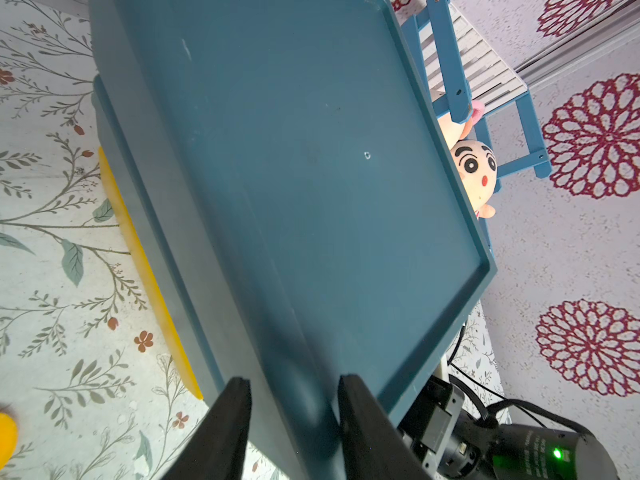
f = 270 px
Input: Let me know the depth of the spot at pixel x=65, y=53.
Output: ~25.2 centimetres
Input: Would you say the spot at pixel x=53, y=161 is behind the spot at pixel x=533, y=361, depth-wise, from the camera's view?
Output: No
Input: How much distance separates the camera from the spot at pixel x=453, y=417?
Output: ~21.9 centimetres
Input: is the camera less than 5 centimetres away from the spot at pixel x=361, y=363
Output: No
Input: How much distance separates the camera from the spot at pixel x=52, y=19?
Output: ~25.2 centimetres
Input: please estimate depth for the spot at pixel x=400, y=115
Output: ~18.2 centimetres
